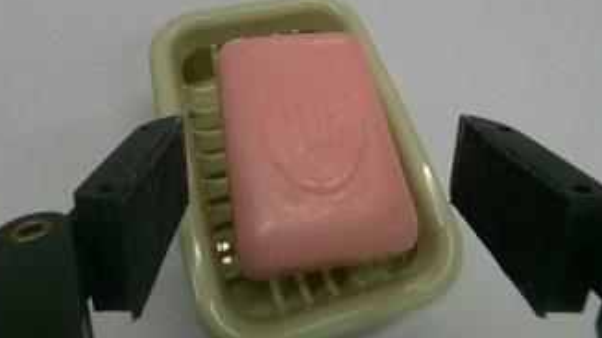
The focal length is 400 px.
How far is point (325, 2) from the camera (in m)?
0.166
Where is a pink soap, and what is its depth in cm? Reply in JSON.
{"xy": [311, 150], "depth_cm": 11.9}
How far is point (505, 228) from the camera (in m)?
0.081
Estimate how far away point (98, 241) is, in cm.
6.7
